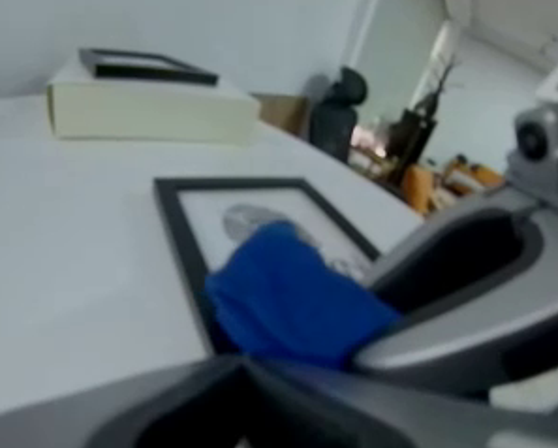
### Please tell me the depth of the spot at pixel (145, 307) as seen from the camera. Report lengths in cm.
13.1 centimetres

### What's the distance to the cloth near (282, 290) from the camera position? Report lengths in cm.
10.5 centimetres

### how far away is the spot at pixel (29, 64) from the camera in this shot
Report lengths in cm.
35.4 centimetres

### the spot at pixel (145, 123) or the spot at pixel (354, 72) nearer to camera
the spot at pixel (145, 123)

### Who's closer to the camera, the spot at pixel (365, 181) or the spot at pixel (423, 81)?
the spot at pixel (365, 181)

